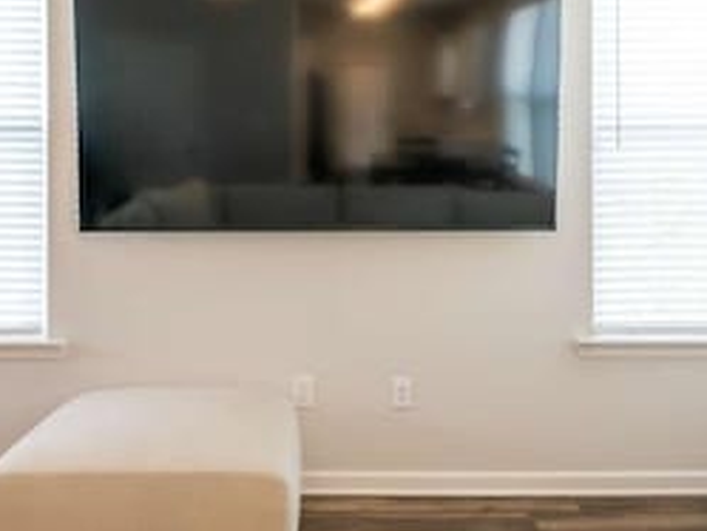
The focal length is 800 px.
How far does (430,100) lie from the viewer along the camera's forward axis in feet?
9.79

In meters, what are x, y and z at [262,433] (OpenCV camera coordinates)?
(-0.29, 0.52, 2.59)

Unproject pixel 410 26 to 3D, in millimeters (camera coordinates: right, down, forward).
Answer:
(216, -916, 2953)

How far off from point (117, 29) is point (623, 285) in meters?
2.20

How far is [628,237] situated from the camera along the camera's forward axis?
3.15 meters

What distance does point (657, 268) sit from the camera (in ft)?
10.4

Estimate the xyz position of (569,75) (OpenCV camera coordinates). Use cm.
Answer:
(85, -76, 308)

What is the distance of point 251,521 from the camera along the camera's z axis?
2305 mm

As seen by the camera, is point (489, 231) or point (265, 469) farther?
point (489, 231)

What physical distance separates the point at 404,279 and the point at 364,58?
88 cm

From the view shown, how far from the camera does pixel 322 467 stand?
3207 millimetres

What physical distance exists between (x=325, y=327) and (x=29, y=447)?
1.16 metres

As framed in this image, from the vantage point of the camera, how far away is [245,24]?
116 inches

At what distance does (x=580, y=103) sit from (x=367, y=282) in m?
1.10

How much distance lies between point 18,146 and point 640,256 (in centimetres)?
248

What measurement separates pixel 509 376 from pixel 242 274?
1128mm

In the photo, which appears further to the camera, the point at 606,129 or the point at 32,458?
the point at 606,129

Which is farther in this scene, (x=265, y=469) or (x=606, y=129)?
(x=606, y=129)

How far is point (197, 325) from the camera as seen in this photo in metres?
3.18

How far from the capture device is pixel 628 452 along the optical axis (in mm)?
3215

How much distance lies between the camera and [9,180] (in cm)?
309
